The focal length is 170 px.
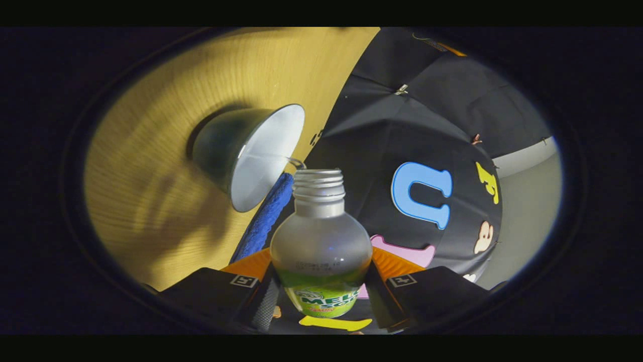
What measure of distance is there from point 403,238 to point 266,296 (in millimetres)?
585

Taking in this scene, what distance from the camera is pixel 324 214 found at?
0.09m

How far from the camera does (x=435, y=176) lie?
59.4cm

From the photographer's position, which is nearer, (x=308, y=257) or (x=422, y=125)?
(x=308, y=257)

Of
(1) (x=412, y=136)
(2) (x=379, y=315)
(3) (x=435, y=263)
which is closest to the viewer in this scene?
(2) (x=379, y=315)

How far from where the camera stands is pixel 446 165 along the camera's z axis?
0.58 metres

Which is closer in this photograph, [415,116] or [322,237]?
[322,237]

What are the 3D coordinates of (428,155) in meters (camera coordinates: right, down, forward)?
(0.499, -0.211, 0.605)

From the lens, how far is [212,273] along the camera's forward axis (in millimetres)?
74

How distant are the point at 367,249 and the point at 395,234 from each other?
530mm

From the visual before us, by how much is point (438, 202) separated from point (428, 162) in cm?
20.6

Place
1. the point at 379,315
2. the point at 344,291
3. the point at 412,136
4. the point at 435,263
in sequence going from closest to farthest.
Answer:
the point at 379,315, the point at 344,291, the point at 435,263, the point at 412,136

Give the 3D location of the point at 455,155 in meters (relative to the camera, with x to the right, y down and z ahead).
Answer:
(0.669, -0.226, 0.571)

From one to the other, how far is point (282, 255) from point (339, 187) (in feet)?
0.19

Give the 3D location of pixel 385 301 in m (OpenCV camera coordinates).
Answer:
(0.037, 0.065, 0.067)

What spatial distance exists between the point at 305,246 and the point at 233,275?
0.05m

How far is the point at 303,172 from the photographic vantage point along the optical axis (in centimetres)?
9.3

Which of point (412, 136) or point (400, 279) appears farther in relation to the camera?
point (412, 136)

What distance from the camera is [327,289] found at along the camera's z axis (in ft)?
0.29

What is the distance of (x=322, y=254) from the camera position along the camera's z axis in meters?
0.09

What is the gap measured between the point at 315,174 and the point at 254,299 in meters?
0.09

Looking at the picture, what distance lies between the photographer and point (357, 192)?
0.64 meters

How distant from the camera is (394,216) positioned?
0.59 metres
